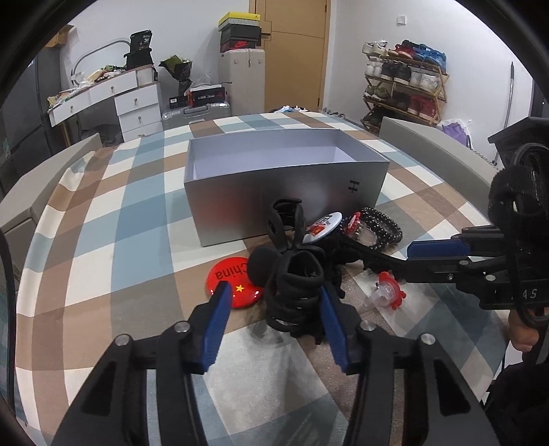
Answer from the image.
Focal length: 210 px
How long would a straight line from the point at (345, 109) to the point at (201, 343) be (inches)? No need to be exact. Answer in a sentence.
The distance of the point at (345, 109) from the point at (201, 343) is about 95 inches.
How long would a straight line from the point at (296, 151) to the point at (292, 204) be (inches)? No need to be exact. Answer in a sentence.
The real-world distance between the point at (296, 151) and the point at (292, 204) is approximately 5 inches.
Depth estimate for the point at (345, 109), please. Use inches. No need to be exact. Answer in a sentence.
From the viewpoint of this photo, the point at (345, 109) is 74 inches away.
How far off is the point at (343, 311) from whoever took this picture (inches)? No need to be exact. Answer in a sentence.
The estimated depth of the point at (343, 311) from the camera is 3 inches.
Can you tell how much farther the camera is from the point at (140, 131) than from the point at (398, 385) (inches)? No need to be exact. Answer in a sentence.
How much farther the point at (140, 131) is than the point at (398, 385) from the camera: 45 inches.
Depth of the point at (292, 204) from the viewer (inches)? No need to be exact. Answer in a sentence.
Measured from the camera, the point at (292, 204) is 6 inches away.
